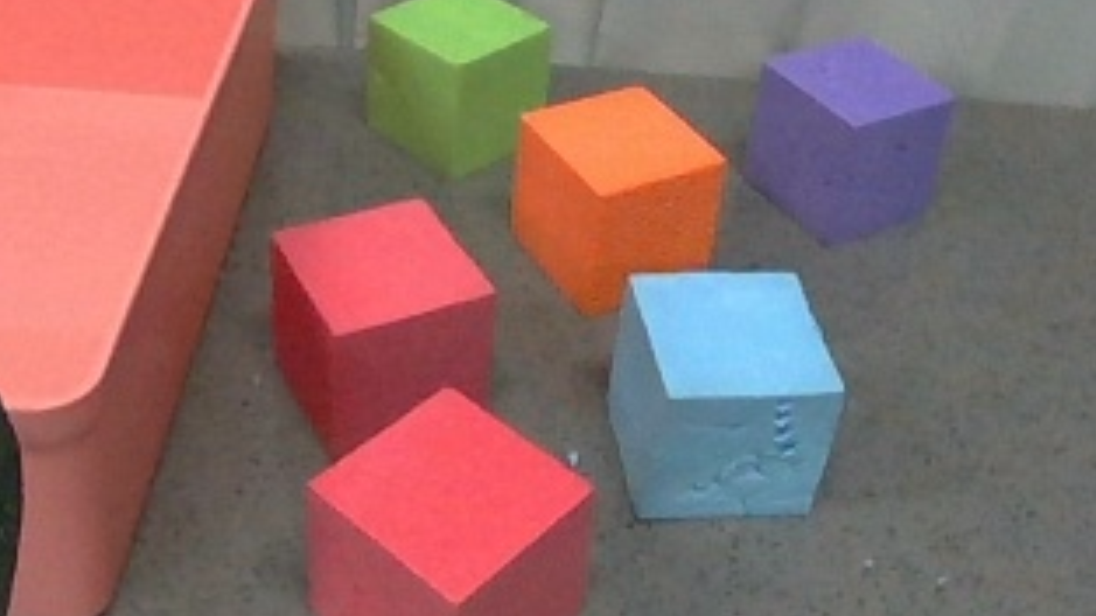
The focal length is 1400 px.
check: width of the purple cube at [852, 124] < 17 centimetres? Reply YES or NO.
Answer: YES
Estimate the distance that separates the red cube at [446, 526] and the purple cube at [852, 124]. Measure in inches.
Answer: The distance is about 10.9 inches.
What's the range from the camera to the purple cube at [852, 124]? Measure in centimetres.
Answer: Estimated at 56.9 centimetres.
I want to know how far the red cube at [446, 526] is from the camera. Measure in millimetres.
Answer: The depth is 381 millimetres.
